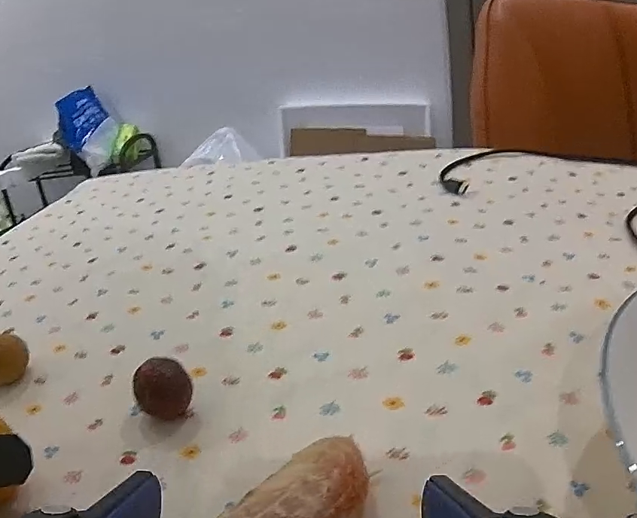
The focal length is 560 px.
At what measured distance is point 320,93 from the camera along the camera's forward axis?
1.708 meters

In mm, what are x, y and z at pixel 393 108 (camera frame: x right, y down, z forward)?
(225, -456, 1649)

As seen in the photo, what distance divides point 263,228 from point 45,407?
0.646 feet

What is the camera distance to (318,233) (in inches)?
14.23

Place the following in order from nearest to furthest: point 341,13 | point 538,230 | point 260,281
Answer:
point 260,281
point 538,230
point 341,13

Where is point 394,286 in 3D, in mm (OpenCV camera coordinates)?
(40, 14, 295)

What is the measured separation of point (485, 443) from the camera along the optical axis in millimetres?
189

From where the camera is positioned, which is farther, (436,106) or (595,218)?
(436,106)

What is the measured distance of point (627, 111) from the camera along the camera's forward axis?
1.934 ft

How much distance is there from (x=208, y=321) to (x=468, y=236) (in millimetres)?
167

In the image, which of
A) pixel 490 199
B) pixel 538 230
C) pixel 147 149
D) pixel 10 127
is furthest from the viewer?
pixel 10 127

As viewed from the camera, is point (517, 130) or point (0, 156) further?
point (0, 156)

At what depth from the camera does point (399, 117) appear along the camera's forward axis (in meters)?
1.653

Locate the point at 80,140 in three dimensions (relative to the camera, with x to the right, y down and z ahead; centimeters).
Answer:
(-77.9, -41.8, 174.0)

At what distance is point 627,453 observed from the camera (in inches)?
5.03

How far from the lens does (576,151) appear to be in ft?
1.831

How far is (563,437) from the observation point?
0.611 ft

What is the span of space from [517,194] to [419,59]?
1313mm

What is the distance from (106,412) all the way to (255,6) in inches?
64.58

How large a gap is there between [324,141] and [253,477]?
5.196 ft

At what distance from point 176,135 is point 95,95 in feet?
1.142

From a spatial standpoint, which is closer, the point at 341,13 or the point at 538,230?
the point at 538,230

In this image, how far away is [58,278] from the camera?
1.169 feet
